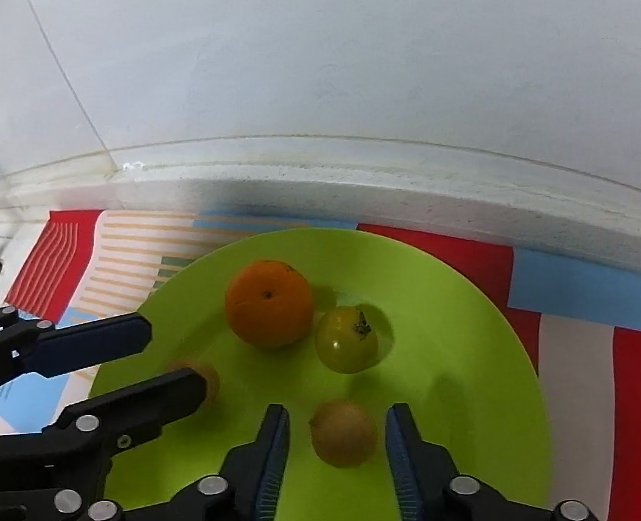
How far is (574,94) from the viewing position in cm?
12.3

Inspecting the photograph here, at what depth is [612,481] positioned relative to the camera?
0.110m

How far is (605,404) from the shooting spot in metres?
0.133

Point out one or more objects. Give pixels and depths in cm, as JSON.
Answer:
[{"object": "green tomato-like fruit", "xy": [346, 338], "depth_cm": 15.1}]

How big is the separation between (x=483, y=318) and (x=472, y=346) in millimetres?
14

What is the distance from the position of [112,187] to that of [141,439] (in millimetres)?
211

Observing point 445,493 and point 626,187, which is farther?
point 626,187

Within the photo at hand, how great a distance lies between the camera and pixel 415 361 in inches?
6.24

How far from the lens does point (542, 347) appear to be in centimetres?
15.8

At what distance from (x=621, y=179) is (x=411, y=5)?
12.9 centimetres

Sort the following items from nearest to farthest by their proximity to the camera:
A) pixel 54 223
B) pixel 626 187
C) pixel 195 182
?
pixel 626 187
pixel 195 182
pixel 54 223

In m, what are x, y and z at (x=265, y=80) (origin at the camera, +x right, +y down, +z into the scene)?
(-0.028, -0.090, 0.170)

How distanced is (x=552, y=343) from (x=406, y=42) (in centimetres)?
15.6

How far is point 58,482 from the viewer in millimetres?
65

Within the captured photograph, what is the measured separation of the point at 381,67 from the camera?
0.149 meters

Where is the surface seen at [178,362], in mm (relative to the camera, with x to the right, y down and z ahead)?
(-71, 49, 172)

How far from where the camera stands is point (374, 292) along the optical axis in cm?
17.8

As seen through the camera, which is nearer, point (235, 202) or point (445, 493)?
point (445, 493)
